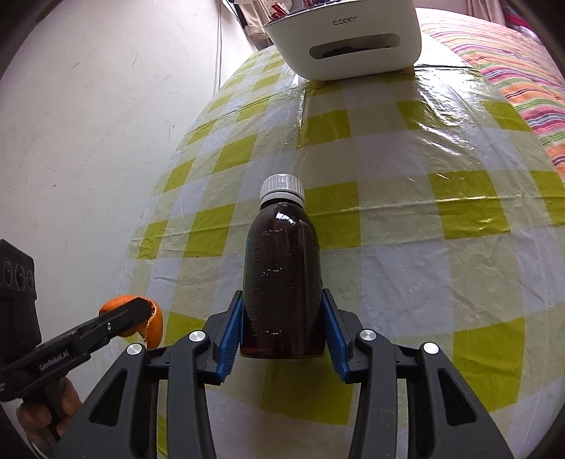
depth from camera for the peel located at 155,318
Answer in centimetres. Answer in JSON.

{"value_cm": 14.1}

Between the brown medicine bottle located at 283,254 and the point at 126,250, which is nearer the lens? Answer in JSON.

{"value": "brown medicine bottle located at 283,254"}

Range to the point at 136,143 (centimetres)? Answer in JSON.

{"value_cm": 46.3}

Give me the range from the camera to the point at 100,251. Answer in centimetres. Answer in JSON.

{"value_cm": 38.4}

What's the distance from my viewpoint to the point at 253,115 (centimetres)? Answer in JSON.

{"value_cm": 28.0}

